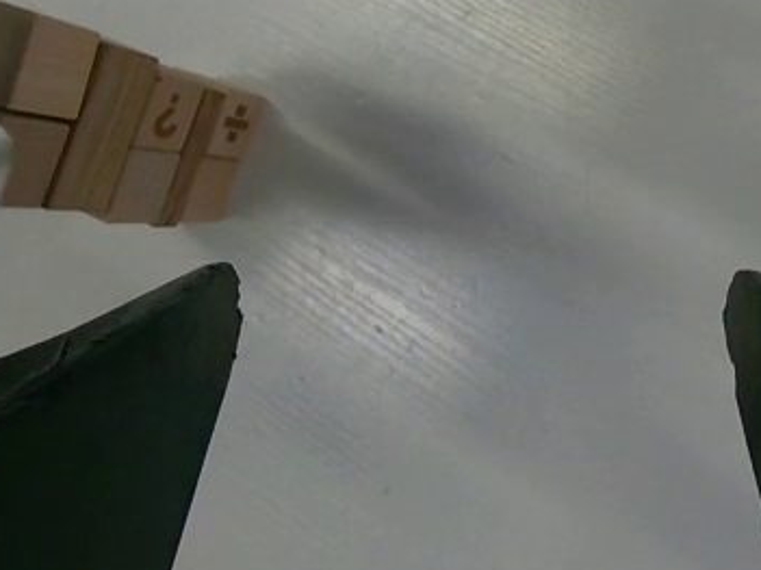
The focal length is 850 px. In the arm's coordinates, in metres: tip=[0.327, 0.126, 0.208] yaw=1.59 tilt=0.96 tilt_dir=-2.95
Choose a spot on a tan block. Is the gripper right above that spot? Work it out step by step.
Tan block: at (22, 61)
Going straight down, the gripper lands at: (618, 259)
Gap right in the image ≈ -0.158 m
Gap up in the image ≈ 0.060 m
Image right, in the arm's axes = (cos(yaw), sin(yaw)) = (cos(1.59), sin(1.59)) = (-0.019, 1.000)
Image up, in the arm's axes = (-sin(yaw), cos(yaw)) = (-1.000, -0.019)
Move = gap right × image right + gap up × image up = -0.158 × (-0.019, 1.000) + 0.060 × (-1.000, -0.019) = (-0.057, -0.159) m
Target = tip + move = (0.327, 0.126) + (-0.057, -0.159) = (0.270, -0.033) m
Length of the move = √((-0.057)² + (-0.159)²) = 0.169 m
Lined up (within 0.02 m)? 0.169 ≥ 0.02, so no
